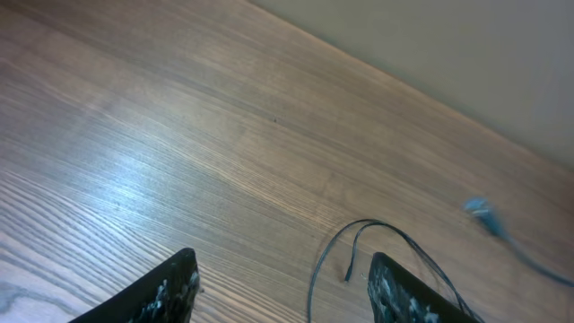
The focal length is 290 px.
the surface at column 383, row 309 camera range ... 0.08 m
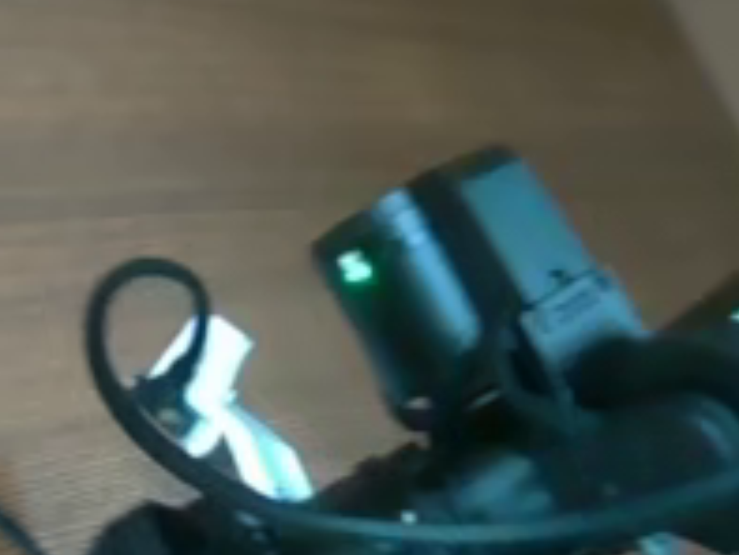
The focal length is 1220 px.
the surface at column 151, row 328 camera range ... 0.55 m
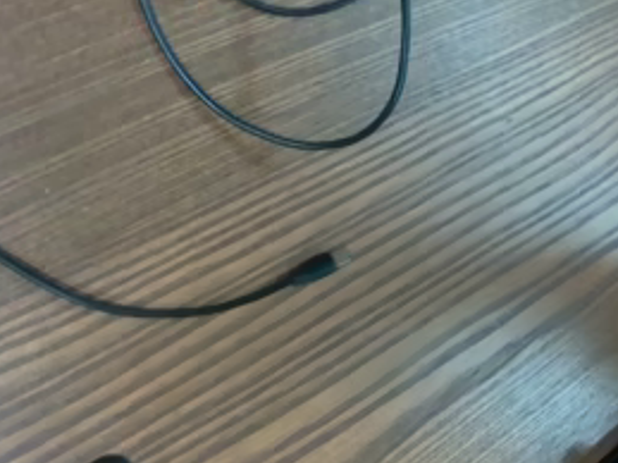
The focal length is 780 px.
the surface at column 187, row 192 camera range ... 0.33 m
